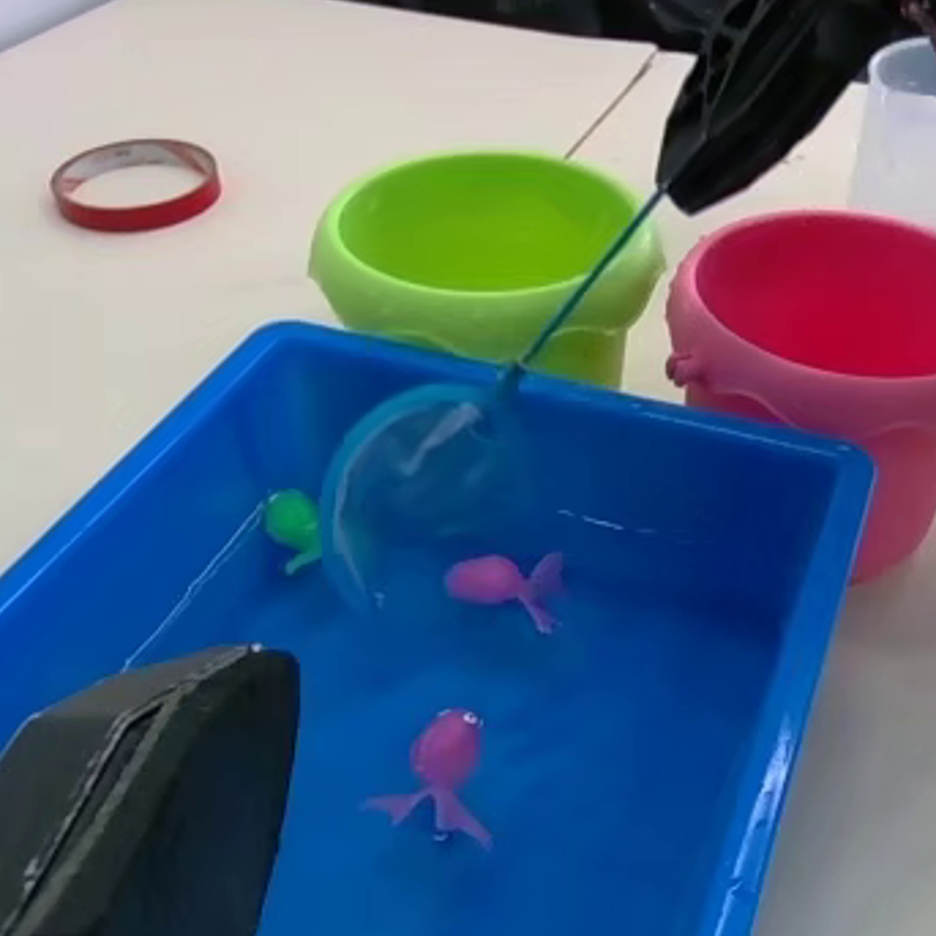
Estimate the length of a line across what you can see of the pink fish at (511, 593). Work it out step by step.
Actual span ≈ 3.4 cm
Opposite edges: (448, 593), (558, 593)
Span in the image = 558 − 448 = 110 px
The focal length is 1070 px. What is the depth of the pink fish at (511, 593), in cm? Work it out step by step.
Distance = focal length × actual span / span in the image = 1070 × 3.4 / 110 = 33.1 cm
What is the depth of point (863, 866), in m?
0.286
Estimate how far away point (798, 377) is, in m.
0.299
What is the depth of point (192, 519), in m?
0.310
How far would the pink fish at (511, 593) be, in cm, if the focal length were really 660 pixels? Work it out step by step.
Distance = focal length × actual span / span in the image = 660 × 3.4 / 110 = 20.4 cm
